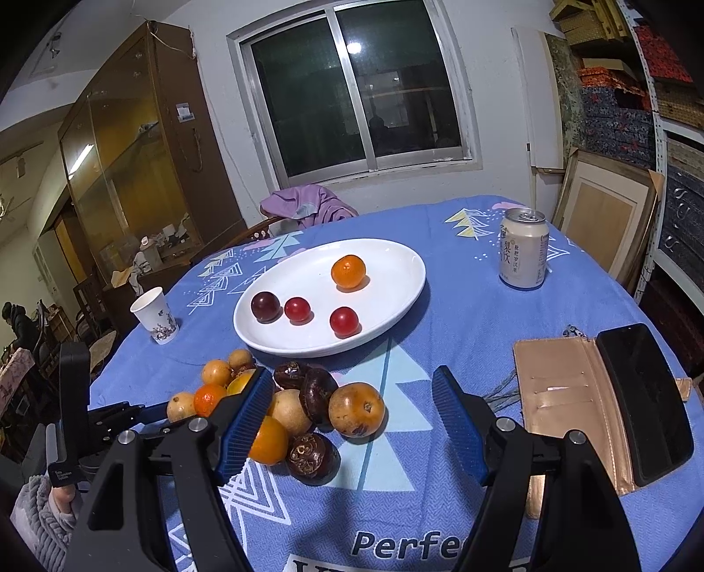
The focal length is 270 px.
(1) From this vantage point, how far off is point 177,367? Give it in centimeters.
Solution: 32.7cm.
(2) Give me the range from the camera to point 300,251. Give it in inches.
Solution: 21.8in from the camera.
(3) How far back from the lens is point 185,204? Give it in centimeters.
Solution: The depth is 103.9cm.
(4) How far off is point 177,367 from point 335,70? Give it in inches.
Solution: Roughly 60.8in in a straight line.
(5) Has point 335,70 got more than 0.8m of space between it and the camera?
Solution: yes
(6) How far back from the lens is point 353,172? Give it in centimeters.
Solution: Estimated at 141.3cm.
